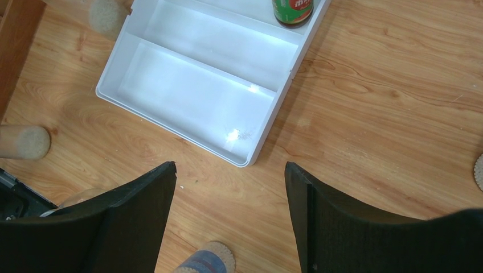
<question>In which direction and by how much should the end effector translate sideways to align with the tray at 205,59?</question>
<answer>left by 47 millimetres</answer>
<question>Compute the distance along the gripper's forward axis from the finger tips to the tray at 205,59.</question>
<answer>251 millimetres</answer>
